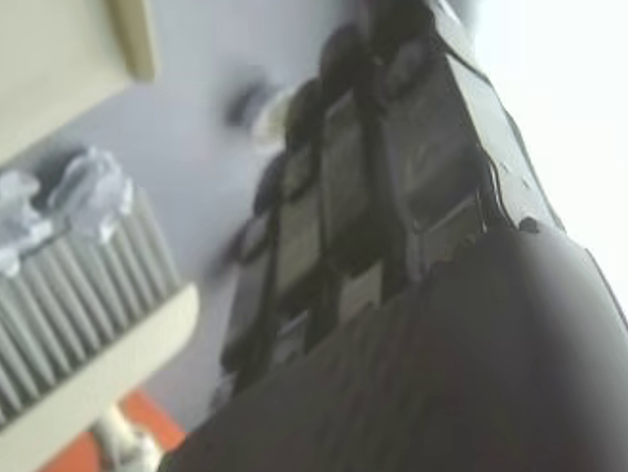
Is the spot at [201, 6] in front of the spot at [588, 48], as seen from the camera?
yes

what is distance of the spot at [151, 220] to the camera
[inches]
14.0 in or so.

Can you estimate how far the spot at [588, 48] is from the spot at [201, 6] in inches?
Somewhere around 8.2 in.

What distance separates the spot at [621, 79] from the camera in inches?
Roughly 13.7 in.

